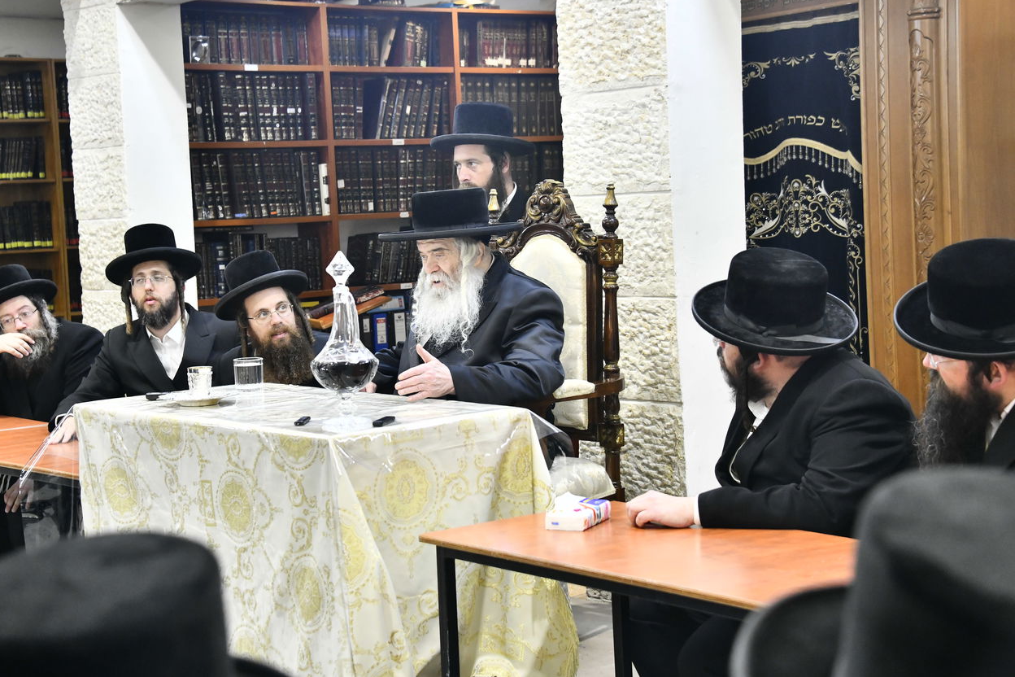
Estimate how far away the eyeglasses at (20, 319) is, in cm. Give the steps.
Edges: (1, 326), (37, 310)
Actual span ≈ 13.9 cm
Span in the image = √((37 − 1)² + (326 − 310)²) = 39 px
Focal length ≈ 1830 px
Depth = focal length × actual span ÷ span in the image = 1830 × 13.9 ÷ 39 = 652.2 cm
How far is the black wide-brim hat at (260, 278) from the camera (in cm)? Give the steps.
Edges: (214, 313), (306, 275)
Actual span ≈ 32.5 cm
Span in the image = √((306 − 214)² + (313 − 275)²) = 100 px
Depth = focal length × actual span ÷ span in the image = 1830 × 32.5 ÷ 100 = 594.8 cm
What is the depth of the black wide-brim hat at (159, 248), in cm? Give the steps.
Edges: (105, 269), (201, 261)
Actual span ≈ 32.3 cm
Span in the image = √((201 − 105)² + (269 − 261)²) = 96 px
Depth = focal length × actual span ÷ span in the image = 1830 × 32.3 ÷ 96 = 615.7 cm
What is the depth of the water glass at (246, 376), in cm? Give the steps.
Edges: (248, 357), (248, 390)
Actual span ≈ 9.4 cm
Span in the image = 390 − 357 = 33 px
Depth = focal length × actual span ÷ span in the image = 1830 × 9.4 ÷ 33 = 521.3 cm
